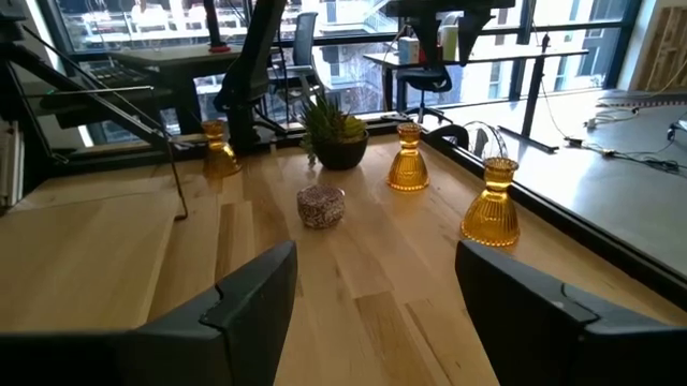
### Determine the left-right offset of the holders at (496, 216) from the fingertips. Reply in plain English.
Maybe 160 mm right.

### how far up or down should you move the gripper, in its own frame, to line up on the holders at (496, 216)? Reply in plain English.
Move 111 mm down.

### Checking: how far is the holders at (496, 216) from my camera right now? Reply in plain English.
About 405 mm from the camera.

